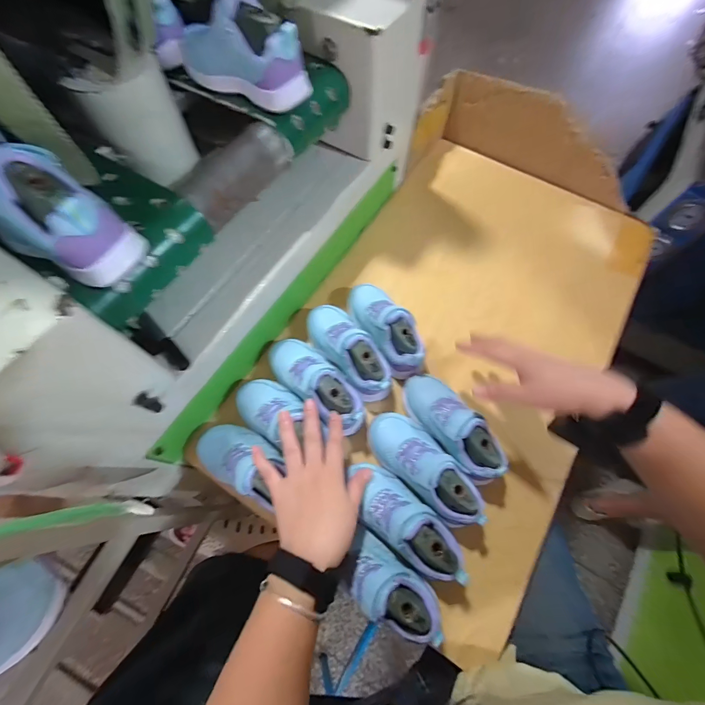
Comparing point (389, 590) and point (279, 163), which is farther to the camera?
point (279, 163)

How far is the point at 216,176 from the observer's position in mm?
361

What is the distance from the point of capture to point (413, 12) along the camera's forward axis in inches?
16.64

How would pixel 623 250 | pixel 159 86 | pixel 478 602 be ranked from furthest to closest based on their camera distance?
pixel 623 250
pixel 478 602
pixel 159 86

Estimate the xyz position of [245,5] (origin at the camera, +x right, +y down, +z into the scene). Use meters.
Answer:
(-0.109, -0.351, 0.344)

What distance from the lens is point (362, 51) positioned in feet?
1.35

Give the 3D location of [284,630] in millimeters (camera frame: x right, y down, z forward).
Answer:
(-58, 239, 293)

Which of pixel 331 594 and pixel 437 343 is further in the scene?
pixel 437 343

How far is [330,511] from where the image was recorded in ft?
1.19

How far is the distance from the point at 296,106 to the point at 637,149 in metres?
1.68

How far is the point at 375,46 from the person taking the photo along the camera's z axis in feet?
1.33

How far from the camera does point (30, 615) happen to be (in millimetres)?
316

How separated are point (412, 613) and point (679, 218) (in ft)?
3.64

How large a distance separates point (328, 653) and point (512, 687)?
851mm

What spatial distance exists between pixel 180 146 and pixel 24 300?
29.8 centimetres

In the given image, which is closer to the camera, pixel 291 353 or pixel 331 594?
pixel 331 594

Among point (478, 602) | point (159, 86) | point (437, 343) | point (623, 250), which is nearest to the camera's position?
point (159, 86)

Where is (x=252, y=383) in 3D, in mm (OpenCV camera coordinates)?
(-143, 44, 487)

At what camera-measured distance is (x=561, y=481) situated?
1.535 ft

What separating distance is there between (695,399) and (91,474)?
3.699 feet

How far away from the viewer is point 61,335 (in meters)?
0.24

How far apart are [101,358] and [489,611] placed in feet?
1.66

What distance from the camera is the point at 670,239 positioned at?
35.64 inches
